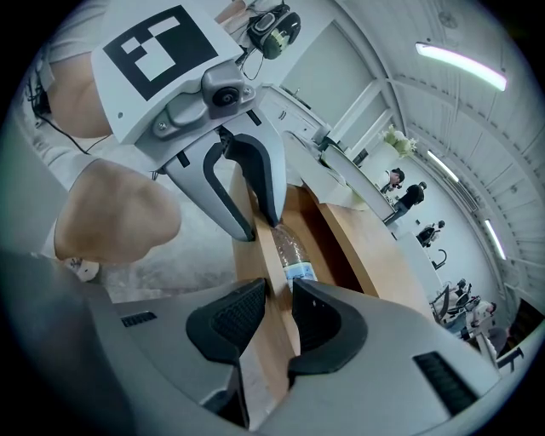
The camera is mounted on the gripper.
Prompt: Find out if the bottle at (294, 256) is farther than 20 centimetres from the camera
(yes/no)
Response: no

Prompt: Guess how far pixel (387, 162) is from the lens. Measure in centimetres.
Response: 37.6 centimetres

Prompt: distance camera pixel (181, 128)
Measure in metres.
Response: 0.066 metres

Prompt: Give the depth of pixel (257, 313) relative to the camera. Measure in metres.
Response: 0.087 metres

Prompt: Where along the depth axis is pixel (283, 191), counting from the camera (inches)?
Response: 4.9 inches

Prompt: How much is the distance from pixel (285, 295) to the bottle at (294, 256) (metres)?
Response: 0.049 metres

